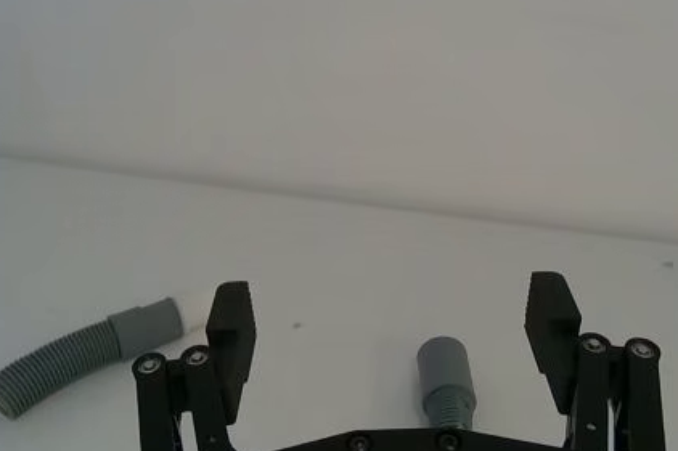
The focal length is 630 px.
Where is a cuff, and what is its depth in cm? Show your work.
Location: (444, 373)
Endpoints: (420, 375), (470, 369)
Size in pixels = √((470 − 420)² + (375 − 369)²) = 50 px
Real size ≈ 2.5 cm
Depth = focal length × real size / size in pixels = 630 × 2.5 / 50 = 31.5 cm
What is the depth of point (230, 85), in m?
0.45
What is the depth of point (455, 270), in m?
0.43
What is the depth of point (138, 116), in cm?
48.5
